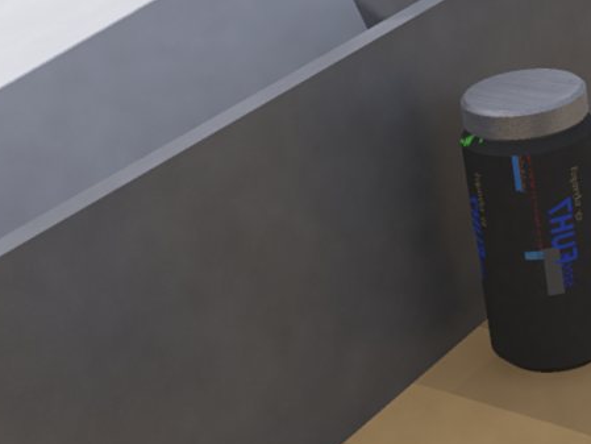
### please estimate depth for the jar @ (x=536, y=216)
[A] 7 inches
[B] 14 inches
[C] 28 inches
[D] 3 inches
[C]

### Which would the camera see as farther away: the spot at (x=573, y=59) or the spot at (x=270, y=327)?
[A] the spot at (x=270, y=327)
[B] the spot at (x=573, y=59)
[B]

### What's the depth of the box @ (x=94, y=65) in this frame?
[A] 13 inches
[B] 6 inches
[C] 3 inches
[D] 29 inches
[D]

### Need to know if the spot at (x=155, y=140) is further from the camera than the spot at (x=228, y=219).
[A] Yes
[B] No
[A]

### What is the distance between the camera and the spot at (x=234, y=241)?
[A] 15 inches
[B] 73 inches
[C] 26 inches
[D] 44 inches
[C]

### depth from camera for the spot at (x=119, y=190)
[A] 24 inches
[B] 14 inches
[A]

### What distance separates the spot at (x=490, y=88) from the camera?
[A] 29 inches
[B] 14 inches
[A]

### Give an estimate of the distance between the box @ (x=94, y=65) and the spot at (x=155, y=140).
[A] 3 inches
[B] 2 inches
[B]

